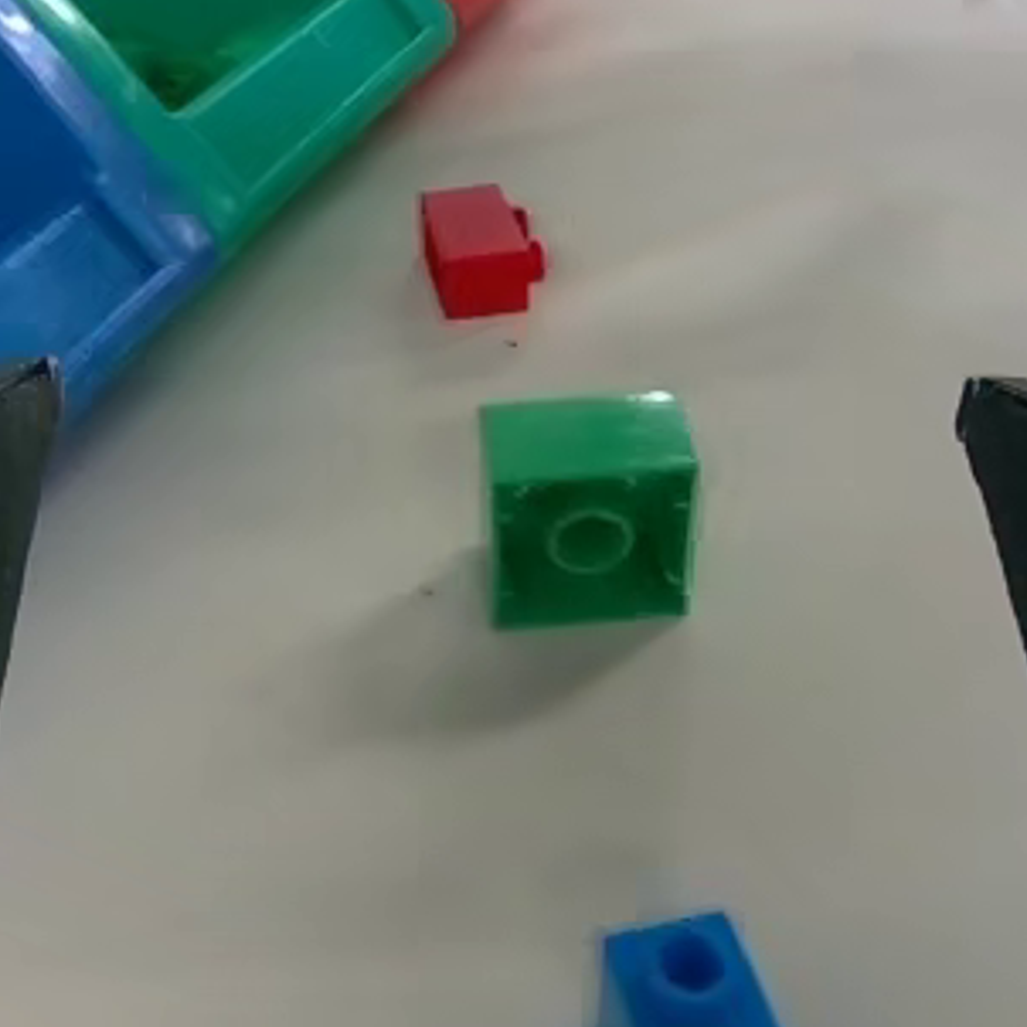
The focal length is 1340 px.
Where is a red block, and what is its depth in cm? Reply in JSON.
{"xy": [481, 253], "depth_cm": 28.8}
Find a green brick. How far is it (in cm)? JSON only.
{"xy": [590, 474], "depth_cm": 20.2}
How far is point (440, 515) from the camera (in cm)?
23.9
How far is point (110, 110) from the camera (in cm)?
26.2
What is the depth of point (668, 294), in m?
0.292
